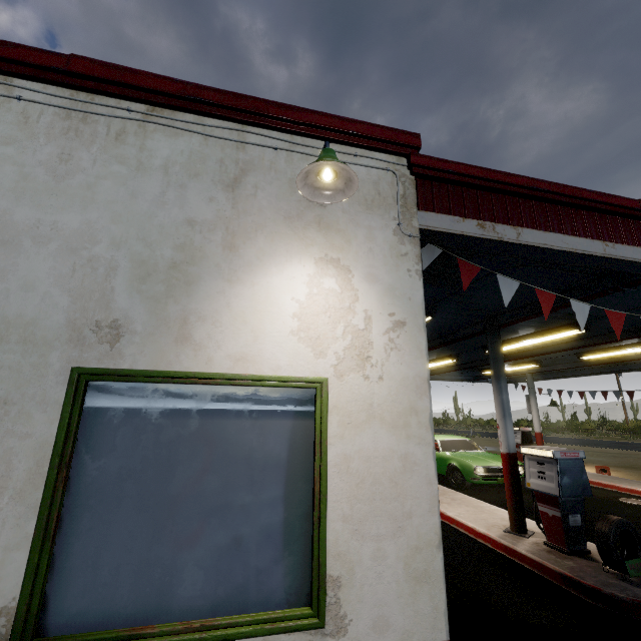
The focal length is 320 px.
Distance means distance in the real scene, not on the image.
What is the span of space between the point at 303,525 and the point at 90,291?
7.30ft

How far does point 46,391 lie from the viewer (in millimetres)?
2055

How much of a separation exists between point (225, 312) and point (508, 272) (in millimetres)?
4231

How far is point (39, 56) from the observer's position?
256 centimetres

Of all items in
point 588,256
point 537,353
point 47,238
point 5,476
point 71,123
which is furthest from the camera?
point 537,353

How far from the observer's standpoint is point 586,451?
19578mm

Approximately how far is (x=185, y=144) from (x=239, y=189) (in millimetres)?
601

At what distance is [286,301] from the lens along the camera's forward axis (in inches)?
102

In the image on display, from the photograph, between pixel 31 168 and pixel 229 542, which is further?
pixel 31 168

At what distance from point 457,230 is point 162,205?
8.84 feet

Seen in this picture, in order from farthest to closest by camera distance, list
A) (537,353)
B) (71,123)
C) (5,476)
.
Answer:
(537,353) > (71,123) > (5,476)

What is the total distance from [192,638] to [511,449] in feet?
20.3

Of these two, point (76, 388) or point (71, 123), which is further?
point (71, 123)

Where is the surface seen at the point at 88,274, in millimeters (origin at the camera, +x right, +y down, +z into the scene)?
(-1660, -326, 2295)

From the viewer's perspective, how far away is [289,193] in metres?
2.86

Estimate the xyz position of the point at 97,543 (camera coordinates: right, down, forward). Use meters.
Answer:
(-1.36, 1.36, 1.96)

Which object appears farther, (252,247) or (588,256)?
(588,256)

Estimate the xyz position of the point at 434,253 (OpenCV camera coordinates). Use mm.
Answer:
(1242, -728, 3502)

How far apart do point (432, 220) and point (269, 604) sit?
10.9 feet

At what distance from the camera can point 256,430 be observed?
2.33 metres

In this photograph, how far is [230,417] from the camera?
2314mm

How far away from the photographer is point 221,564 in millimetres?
2072

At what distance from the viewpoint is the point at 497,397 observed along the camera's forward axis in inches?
256
